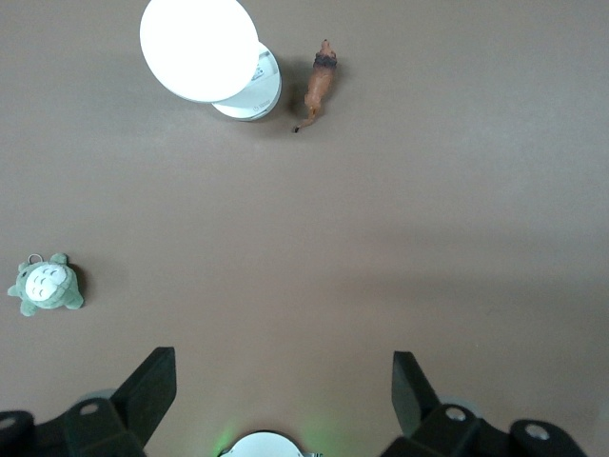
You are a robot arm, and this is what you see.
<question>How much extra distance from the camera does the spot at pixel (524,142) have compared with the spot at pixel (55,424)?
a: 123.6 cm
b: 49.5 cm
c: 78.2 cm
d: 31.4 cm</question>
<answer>b</answer>
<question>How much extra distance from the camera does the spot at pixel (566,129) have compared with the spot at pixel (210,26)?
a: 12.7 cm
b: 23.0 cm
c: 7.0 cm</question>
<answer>b</answer>
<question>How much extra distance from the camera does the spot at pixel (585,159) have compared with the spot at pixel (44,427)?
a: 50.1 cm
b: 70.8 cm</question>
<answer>a</answer>
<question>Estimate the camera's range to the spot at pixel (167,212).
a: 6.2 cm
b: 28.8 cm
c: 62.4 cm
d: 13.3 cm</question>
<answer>c</answer>
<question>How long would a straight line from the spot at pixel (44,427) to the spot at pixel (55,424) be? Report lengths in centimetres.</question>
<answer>0.3 cm</answer>
